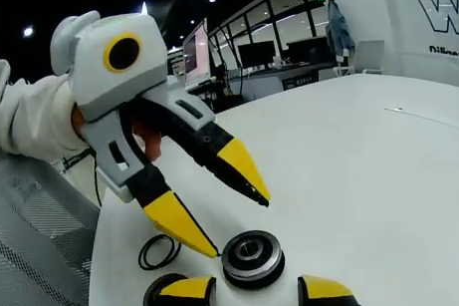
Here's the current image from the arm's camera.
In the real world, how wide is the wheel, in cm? 4.1 cm.
